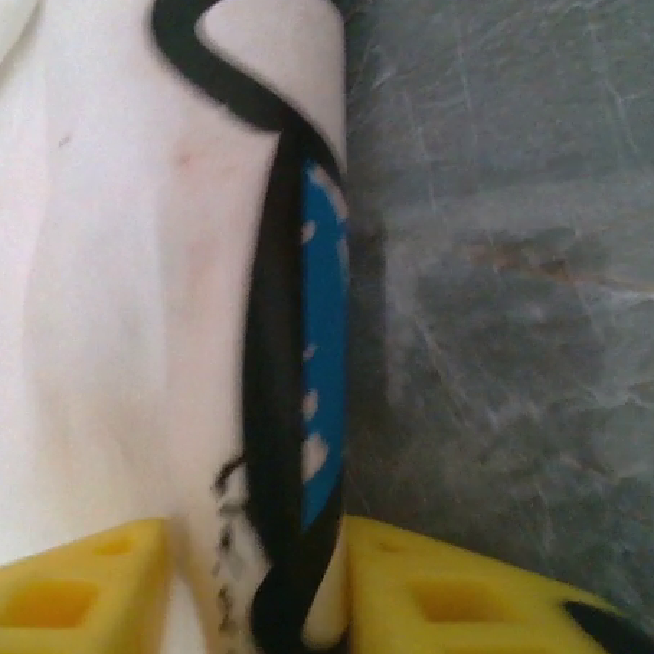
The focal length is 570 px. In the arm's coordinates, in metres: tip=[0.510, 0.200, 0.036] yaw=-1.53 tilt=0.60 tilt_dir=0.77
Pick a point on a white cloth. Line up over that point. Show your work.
White cloth: at (19, 235)
Where the gripper would land: (253, 542)
Error right in the image ≈ -0.054 m
Error up in the image ≈ 0.054 m
Image right, in the arm's axes = (cos(yaw), sin(yaw)) = (cos(-1.53), sin(-1.53)) = (0.041, -0.999)
Image up, in the arm's axes = (-sin(yaw), cos(yaw)) = (0.999, 0.041)
Move = error right × image right + error up × image up = -0.054 × (0.041, -0.999) + 0.054 × (0.999, 0.041) = (0.052, 0.056) m
Target = tip + move = (0.510, 0.200) + (0.052, 0.056) = (0.562, 0.256) m
Length of the move = √(0.052² + 0.056²) = 0.076 m
Lined up to begin with (within 0.02 m)? 0.076 ≥ 0.02, so no
